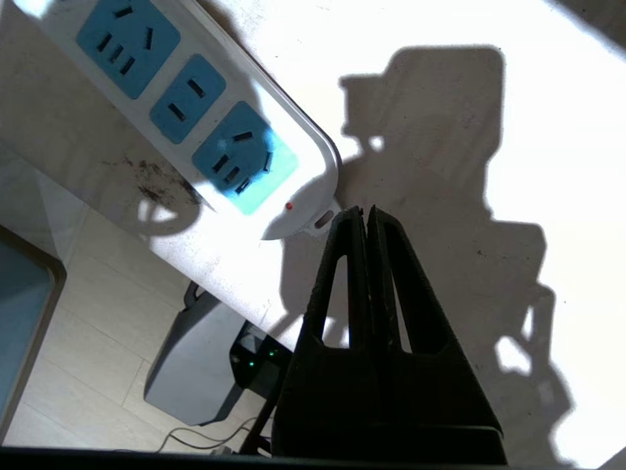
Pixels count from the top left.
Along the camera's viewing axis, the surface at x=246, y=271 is 21 cm out.
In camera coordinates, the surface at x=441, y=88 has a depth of 17 cm.
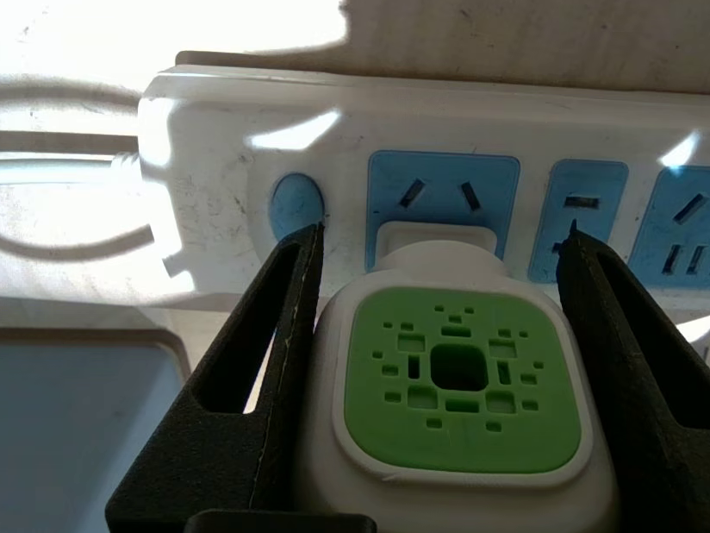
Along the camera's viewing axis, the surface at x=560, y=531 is 7 cm out.
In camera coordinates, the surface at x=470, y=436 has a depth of 7 cm.
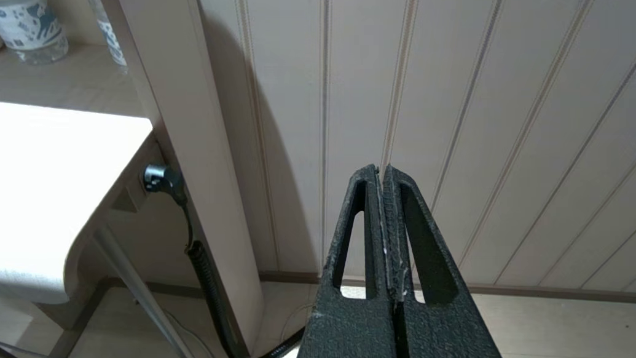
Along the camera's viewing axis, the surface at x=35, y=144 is 45 cm out.
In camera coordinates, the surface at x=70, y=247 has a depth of 36 cm.
